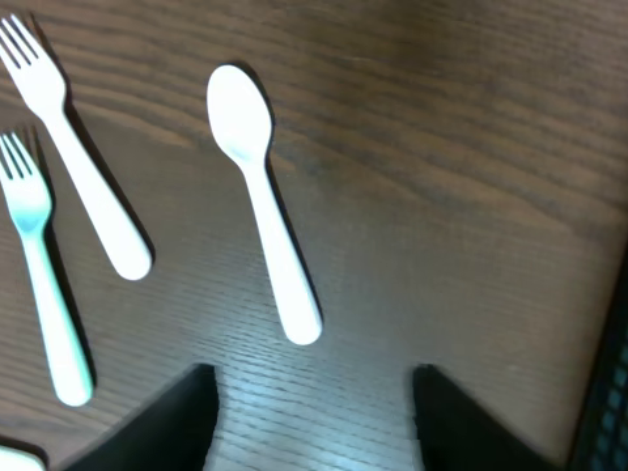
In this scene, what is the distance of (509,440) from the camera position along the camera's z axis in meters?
0.062

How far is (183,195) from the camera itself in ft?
0.808

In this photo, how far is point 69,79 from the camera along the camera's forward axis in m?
0.244

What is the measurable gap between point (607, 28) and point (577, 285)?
0.145 m

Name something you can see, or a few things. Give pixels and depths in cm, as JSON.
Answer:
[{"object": "white fork", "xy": [72, 156], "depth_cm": 24.0}, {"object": "pale green fork", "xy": [38, 274], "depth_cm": 24.3}, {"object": "white spoon", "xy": [262, 196], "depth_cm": 24.0}]

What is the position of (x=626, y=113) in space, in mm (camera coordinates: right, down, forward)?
(175, -69, 237)

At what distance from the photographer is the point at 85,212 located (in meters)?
0.248

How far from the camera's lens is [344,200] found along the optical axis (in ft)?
0.801

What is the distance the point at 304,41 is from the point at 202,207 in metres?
0.111

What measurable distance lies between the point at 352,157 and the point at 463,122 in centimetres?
6.6

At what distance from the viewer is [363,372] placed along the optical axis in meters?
0.250

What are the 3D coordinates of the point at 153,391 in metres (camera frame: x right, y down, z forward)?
(-0.097, 0.094, 0.254)

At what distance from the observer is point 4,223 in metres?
0.250

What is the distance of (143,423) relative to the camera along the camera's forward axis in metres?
0.067

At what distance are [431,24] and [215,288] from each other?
0.194 meters
